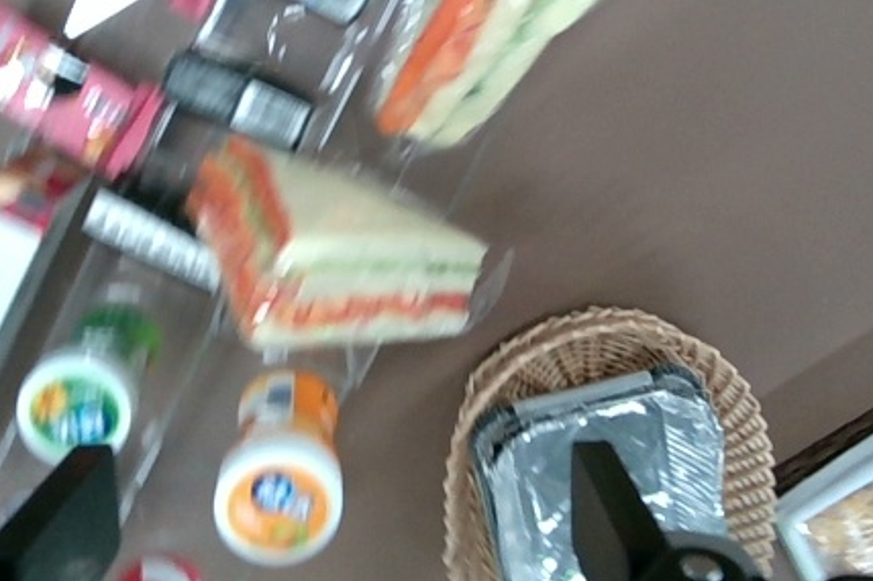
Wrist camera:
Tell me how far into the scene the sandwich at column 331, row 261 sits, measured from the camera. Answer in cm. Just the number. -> 29.7
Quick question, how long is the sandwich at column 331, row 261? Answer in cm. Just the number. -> 14.0
